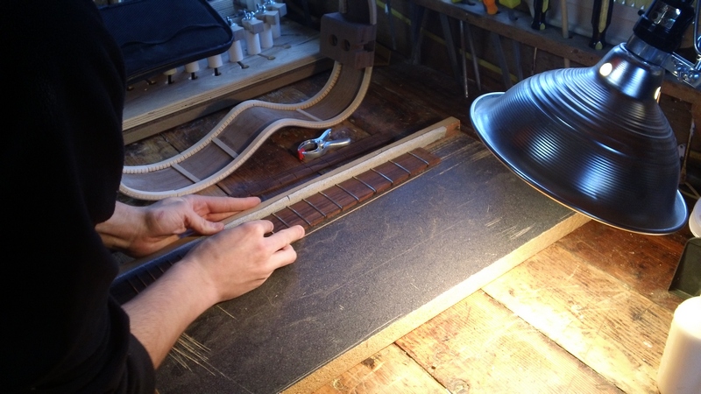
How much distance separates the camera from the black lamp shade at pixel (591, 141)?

Around 108.3 cm.

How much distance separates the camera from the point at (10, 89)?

Around 111.2 cm.

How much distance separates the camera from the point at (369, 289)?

Around 157.9 cm.

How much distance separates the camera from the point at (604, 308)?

Around 156.3 cm.

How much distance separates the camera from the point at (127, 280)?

Around 160.2 cm.

